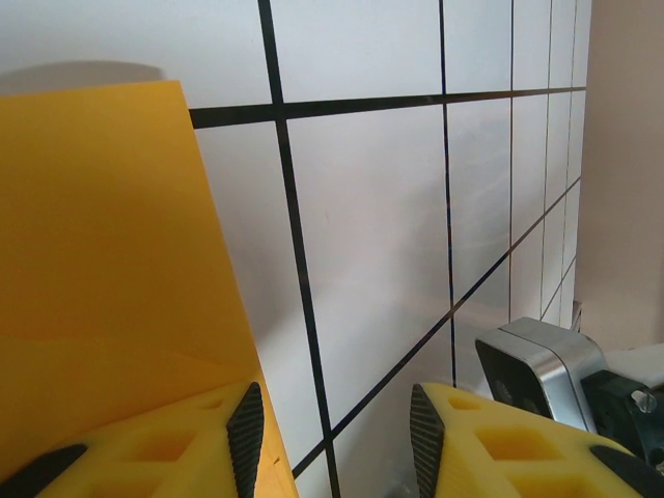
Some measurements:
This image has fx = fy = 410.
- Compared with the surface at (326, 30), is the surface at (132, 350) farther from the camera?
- Nope.
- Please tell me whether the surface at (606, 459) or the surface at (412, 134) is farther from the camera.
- The surface at (412, 134).
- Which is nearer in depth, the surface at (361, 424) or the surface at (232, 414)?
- The surface at (232, 414).
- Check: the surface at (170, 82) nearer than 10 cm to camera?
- Yep.
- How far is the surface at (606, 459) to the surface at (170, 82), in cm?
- Approx. 9.5 cm.
